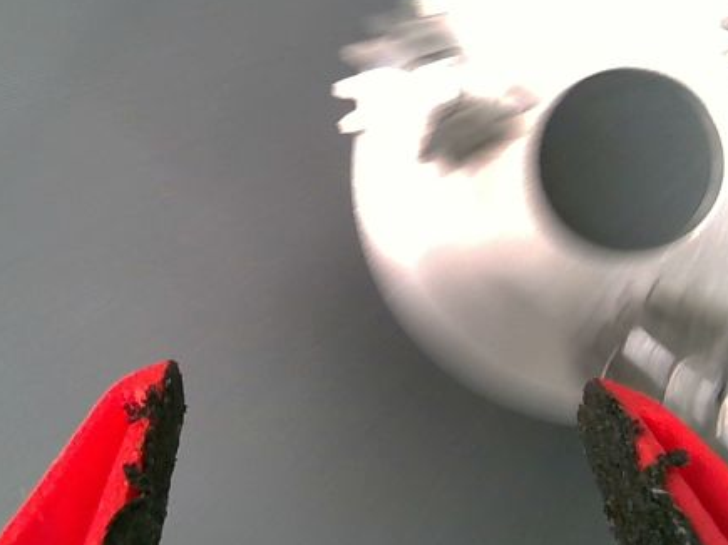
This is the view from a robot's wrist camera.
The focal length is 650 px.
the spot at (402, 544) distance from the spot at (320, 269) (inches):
3.5
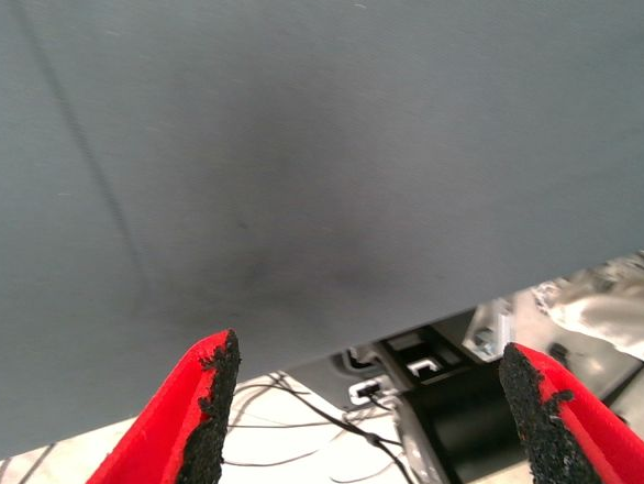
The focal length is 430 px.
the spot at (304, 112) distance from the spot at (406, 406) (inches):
16.3
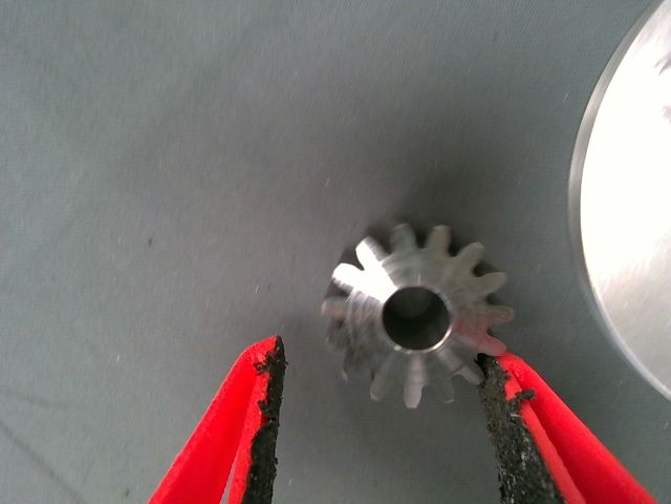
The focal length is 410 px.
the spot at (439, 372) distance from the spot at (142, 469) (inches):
4.0
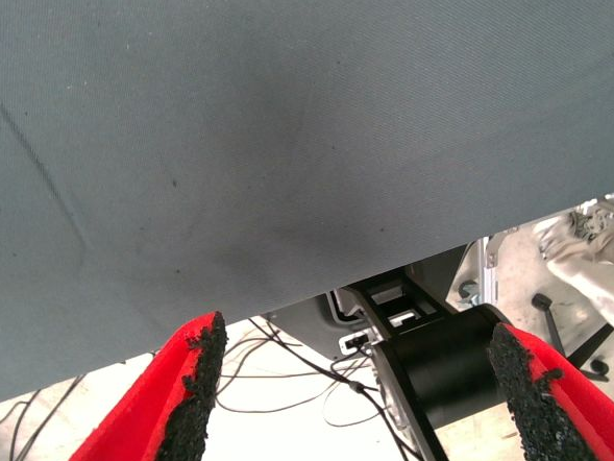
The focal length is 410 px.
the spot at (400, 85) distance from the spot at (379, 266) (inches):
3.6
